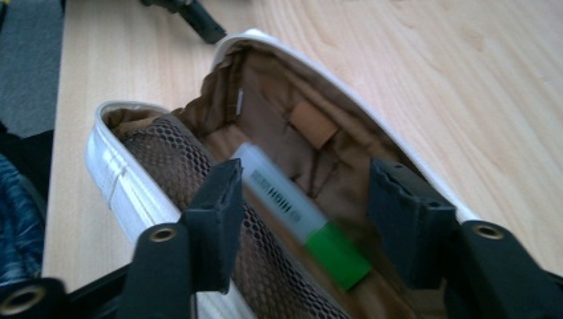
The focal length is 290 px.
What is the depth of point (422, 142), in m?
0.252
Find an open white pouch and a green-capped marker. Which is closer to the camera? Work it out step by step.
Open white pouch: pixel (125, 180), depth ≈ 13.0 cm
Green-capped marker: pixel (299, 208), depth ≈ 19.4 cm
Compare the depths: 13.0 < 19.4
Answer: open white pouch
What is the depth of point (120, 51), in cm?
27.0
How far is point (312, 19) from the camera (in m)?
0.311
